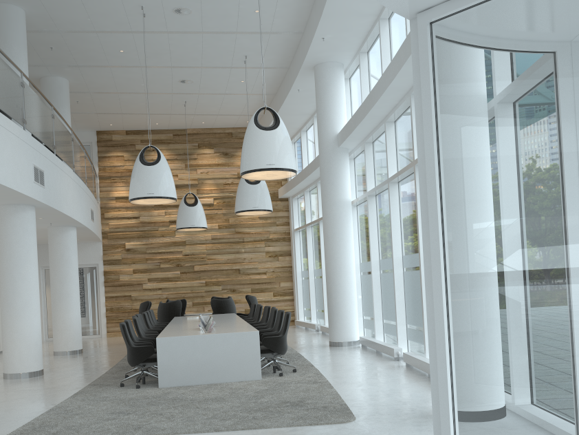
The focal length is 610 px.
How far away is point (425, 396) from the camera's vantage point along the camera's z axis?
7.00 m

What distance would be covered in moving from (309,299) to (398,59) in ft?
35.9

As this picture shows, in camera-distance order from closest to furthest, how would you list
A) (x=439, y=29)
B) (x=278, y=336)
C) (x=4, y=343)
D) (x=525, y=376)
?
(x=525, y=376) < (x=439, y=29) < (x=278, y=336) < (x=4, y=343)

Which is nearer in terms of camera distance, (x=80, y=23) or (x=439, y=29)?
(x=439, y=29)

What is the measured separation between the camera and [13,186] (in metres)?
9.54

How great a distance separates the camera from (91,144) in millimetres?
20281

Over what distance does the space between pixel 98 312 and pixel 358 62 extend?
38.7 feet

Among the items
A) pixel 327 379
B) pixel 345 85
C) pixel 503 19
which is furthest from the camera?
pixel 345 85

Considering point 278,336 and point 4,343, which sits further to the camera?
point 4,343

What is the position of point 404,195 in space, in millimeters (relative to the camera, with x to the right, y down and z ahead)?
(1997, -370, 10620)

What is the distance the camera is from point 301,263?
20.1 metres

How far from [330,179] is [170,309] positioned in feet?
18.4

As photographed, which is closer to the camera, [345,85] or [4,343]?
[4,343]

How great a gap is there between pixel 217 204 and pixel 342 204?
7.99m

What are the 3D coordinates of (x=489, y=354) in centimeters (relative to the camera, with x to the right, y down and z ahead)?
(121, 83, 363)

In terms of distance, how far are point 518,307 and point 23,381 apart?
9237 mm

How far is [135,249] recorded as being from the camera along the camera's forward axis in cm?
1995

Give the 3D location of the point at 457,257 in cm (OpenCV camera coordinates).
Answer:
(106, 25, 382)

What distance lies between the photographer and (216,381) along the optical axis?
347 inches

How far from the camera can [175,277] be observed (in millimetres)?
19980

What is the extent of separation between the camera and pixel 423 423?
5708 mm

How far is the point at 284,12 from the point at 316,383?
7477 mm

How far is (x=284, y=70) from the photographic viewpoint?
1556 cm
